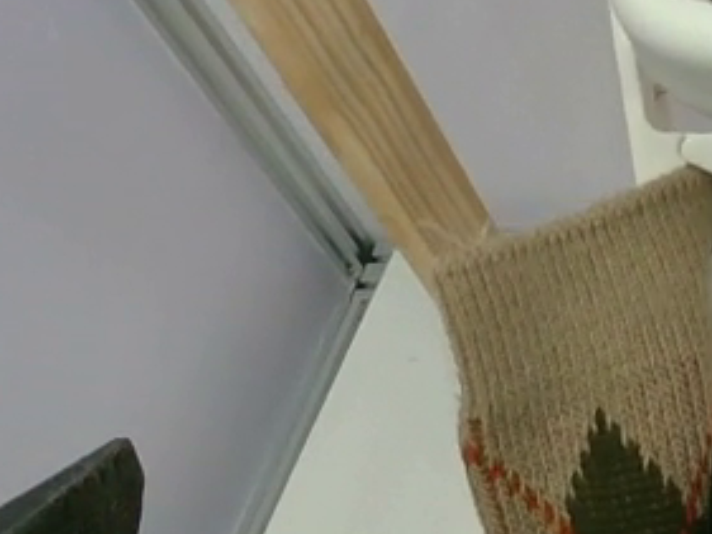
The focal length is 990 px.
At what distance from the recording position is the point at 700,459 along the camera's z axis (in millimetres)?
129

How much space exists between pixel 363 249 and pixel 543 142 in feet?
0.75

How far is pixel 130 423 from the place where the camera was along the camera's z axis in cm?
71.2

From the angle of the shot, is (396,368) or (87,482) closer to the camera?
(87,482)

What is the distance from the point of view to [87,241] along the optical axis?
68.8 cm

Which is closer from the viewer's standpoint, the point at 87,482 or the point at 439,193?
the point at 87,482

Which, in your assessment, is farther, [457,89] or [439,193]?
[457,89]

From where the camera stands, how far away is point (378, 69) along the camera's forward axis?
0.39 metres

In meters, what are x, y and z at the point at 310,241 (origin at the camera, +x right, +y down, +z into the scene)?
(-0.038, -0.021, 0.871)

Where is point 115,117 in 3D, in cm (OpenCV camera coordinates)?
(-16.6, -10.3, 70.9)

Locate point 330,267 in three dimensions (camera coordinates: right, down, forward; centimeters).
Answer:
(-2.1, 0.1, 89.3)

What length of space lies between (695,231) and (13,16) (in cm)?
59.9

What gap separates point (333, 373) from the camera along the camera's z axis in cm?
81.2

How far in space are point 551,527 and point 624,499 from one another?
0.01 meters

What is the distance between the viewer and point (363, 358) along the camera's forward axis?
788mm

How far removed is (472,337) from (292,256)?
2.420 ft

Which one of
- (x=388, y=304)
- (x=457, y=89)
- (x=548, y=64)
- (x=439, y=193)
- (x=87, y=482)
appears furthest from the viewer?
(x=388, y=304)

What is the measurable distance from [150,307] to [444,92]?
265 millimetres

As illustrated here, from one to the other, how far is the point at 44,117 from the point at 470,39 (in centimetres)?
28.6

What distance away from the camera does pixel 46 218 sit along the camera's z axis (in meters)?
0.66

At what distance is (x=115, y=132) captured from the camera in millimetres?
709

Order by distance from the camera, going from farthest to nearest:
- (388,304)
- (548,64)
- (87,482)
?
1. (388,304)
2. (548,64)
3. (87,482)

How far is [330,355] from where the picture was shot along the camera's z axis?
2.725ft
